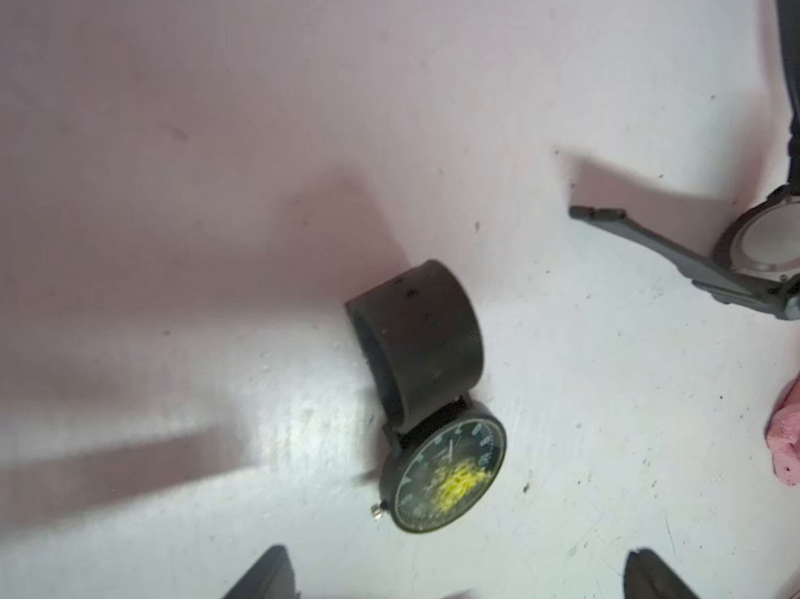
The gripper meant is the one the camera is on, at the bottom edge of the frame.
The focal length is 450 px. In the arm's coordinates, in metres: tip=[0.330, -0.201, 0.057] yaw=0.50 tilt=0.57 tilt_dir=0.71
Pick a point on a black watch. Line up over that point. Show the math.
Black watch: pixel (447, 472)
Where the gripper would land: (390, 481)
Error right in the image ≈ 0.016 m
Error up in the image ≈ -0.003 m
Image right, in the arm's axes = (cos(yaw), sin(yaw)) = (cos(0.50), sin(0.50)) = (0.878, 0.479)
Image up, in the arm's axes = (-sin(yaw), cos(yaw)) = (-0.479, 0.878)
Move = error right · image right + error up · image up = 0.016 · (0.878, 0.479) + (-0.003) · (-0.479, 0.878) = (0.015, 0.005) m
Target = tip + move = (0.330, -0.201) + (0.015, 0.005) = (0.345, -0.196) m
Distance to move = √(0.015² + 0.005²) = 0.016 m
Lined up before moving (within 0.02 m)? 0.016 < 0.02, so yes
